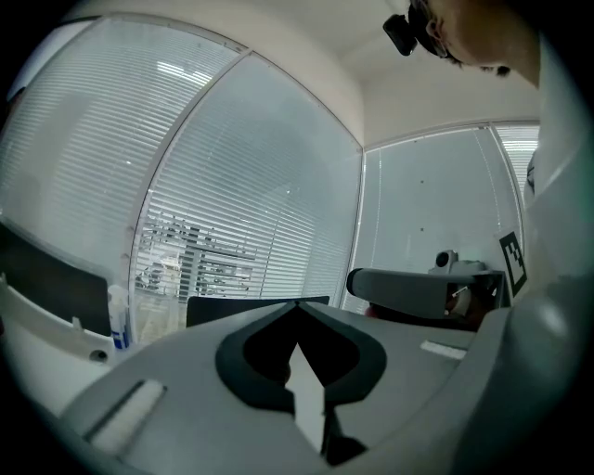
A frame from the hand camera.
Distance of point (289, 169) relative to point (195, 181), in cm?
42.5

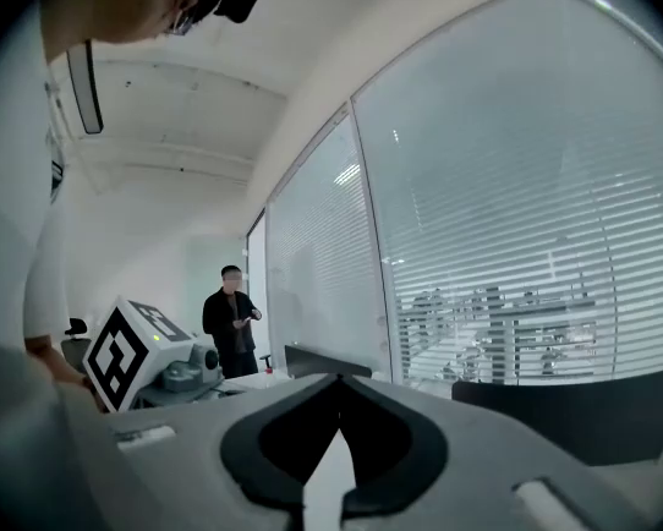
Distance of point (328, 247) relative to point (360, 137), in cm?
54.4

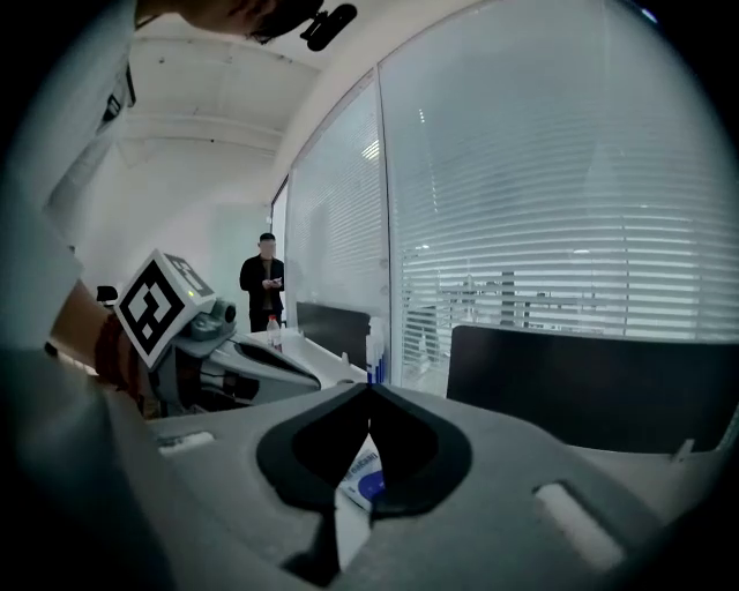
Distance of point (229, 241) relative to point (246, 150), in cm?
146.9

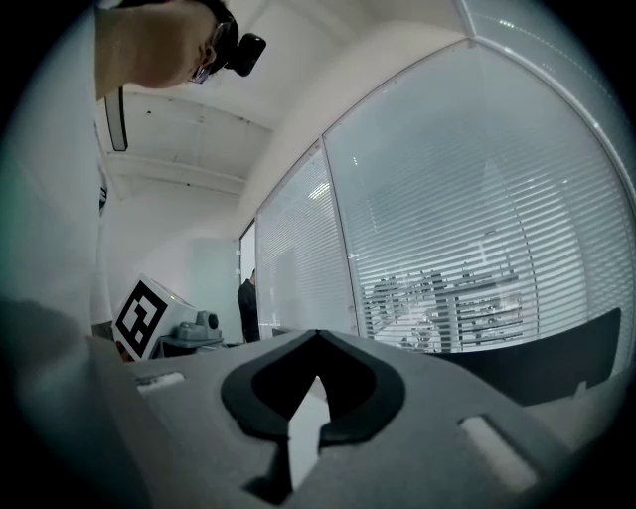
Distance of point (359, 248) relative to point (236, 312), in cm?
218.9

